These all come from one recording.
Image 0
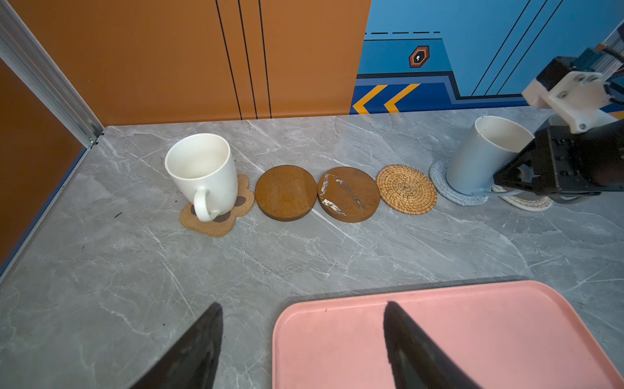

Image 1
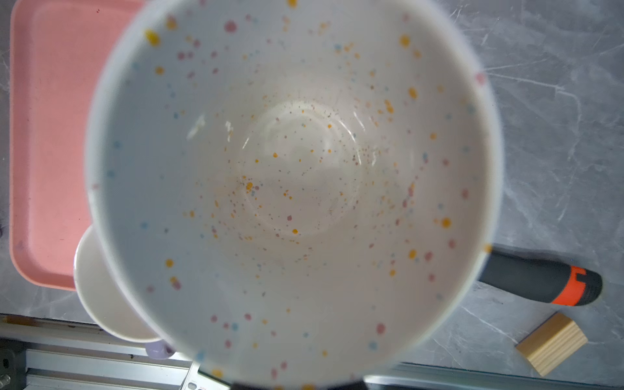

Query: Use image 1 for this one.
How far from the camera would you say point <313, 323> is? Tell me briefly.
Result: Point <313, 323> appears at a camera distance of 72 millimeters.
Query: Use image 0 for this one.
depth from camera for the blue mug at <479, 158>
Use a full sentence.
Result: From the look of it, the blue mug at <479, 158> is 326 millimeters from the camera.
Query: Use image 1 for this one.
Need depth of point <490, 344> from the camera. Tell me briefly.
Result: The distance between the lens and point <490, 344> is 245 millimeters.
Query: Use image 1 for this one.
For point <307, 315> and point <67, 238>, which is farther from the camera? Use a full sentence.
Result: From the camera's viewpoint, the farther of point <307, 315> and point <67, 238> is point <67, 238>.
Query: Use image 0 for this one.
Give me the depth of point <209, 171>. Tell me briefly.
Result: Point <209, 171> lies at roughly 343 millimeters from the camera.
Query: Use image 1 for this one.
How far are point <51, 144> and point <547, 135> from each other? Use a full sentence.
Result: A straight line from point <51, 144> to point <547, 135> would be 504 millimeters long.
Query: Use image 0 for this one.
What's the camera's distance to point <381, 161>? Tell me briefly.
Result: Point <381, 161> has a depth from the camera of 443 millimeters.
